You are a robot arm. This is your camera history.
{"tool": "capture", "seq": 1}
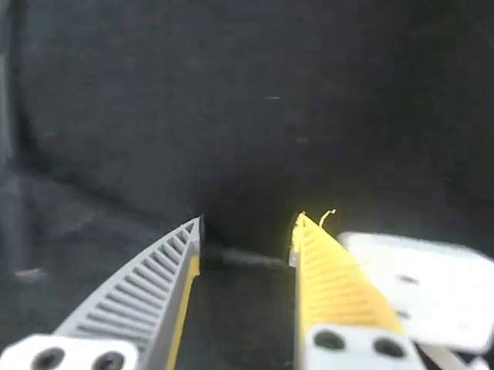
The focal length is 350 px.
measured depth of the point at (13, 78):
0.108 meters
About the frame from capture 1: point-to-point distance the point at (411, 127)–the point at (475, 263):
0.048 meters
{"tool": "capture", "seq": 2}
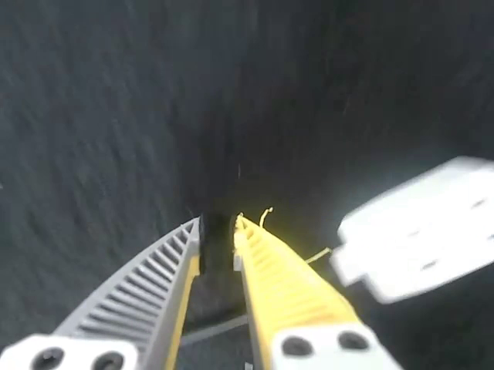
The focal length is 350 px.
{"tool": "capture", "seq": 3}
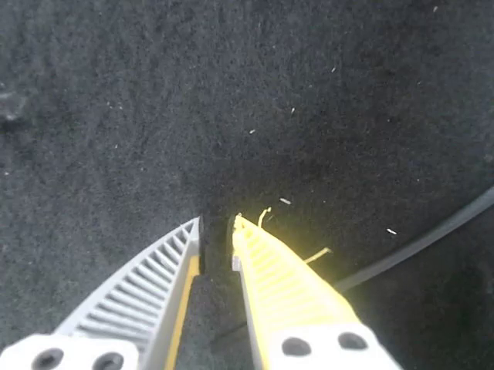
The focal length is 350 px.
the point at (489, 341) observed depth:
0.129 meters
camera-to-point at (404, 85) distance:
0.126 meters
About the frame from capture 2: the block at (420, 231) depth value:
0.126 meters
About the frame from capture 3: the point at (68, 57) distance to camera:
0.127 meters
